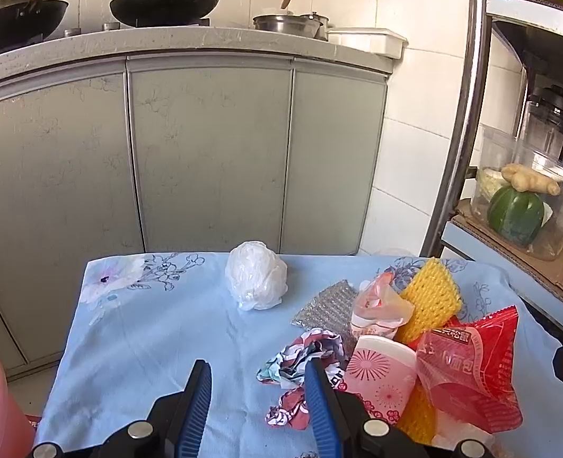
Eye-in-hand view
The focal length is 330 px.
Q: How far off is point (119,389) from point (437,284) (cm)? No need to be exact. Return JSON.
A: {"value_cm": 26}
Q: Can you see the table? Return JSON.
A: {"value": true}
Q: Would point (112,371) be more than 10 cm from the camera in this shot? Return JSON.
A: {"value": true}
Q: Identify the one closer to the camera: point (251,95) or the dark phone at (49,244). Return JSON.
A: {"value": null}
